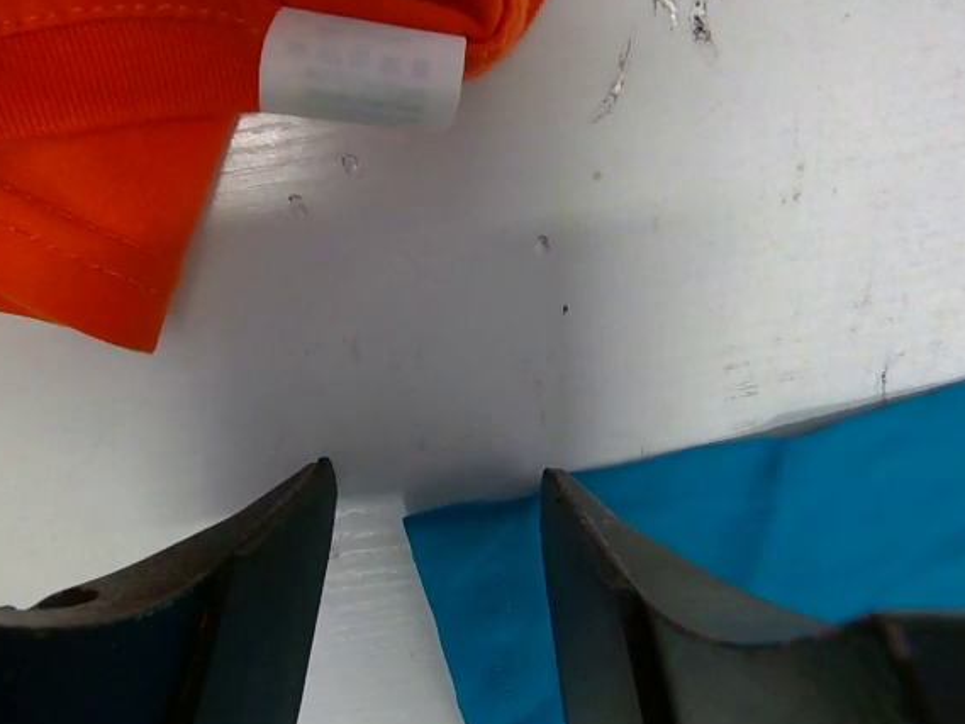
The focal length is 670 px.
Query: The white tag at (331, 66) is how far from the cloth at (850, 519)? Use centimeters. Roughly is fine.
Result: 17 centimeters
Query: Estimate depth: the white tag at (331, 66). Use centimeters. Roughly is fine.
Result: It's 8 centimeters away.
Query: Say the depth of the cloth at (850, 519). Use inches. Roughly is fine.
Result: Looks like 7 inches.
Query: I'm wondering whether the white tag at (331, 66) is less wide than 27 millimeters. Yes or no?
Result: yes
